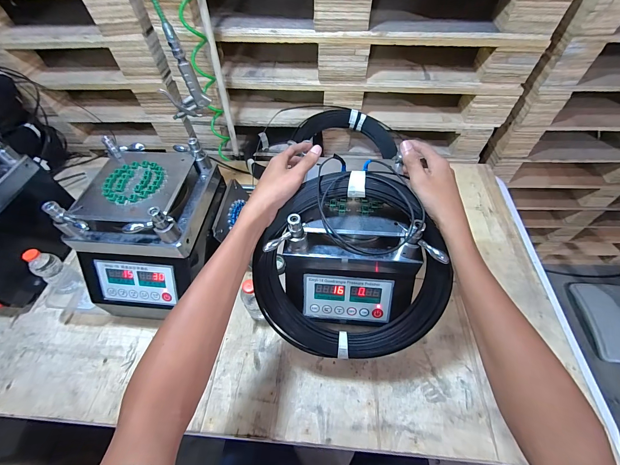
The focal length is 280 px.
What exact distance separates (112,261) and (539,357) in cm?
65.2

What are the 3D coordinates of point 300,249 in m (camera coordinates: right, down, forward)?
(-0.016, 0.028, 0.442)

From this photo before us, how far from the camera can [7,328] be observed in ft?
2.07

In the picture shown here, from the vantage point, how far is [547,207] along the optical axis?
117.6 cm

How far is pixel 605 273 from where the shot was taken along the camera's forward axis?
148.8 centimetres

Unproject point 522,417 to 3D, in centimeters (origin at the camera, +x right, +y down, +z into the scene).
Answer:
(21.4, 18.6, 27.8)

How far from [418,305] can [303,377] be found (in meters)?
0.27

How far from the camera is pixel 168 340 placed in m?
0.30

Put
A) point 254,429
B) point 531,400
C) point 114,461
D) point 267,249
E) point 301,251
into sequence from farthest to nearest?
point 254,429
point 301,251
point 267,249
point 531,400
point 114,461

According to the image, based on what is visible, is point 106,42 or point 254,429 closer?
point 254,429

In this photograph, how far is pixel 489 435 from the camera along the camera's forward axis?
0.48 metres

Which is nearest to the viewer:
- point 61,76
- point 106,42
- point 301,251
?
point 301,251

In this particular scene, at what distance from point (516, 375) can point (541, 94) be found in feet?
2.89

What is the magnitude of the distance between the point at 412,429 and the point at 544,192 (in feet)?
3.70

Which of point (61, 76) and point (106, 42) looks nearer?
point (106, 42)

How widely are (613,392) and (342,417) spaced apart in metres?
1.50

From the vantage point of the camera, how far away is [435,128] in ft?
2.94

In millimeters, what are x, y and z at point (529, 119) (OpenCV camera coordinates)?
(672, -347, 845)

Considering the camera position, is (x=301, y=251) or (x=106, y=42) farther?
(x=106, y=42)

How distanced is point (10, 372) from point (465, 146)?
53.00 inches

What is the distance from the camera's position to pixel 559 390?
0.890ft

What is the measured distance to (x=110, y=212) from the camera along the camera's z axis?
46.9 centimetres

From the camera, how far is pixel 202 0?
631mm
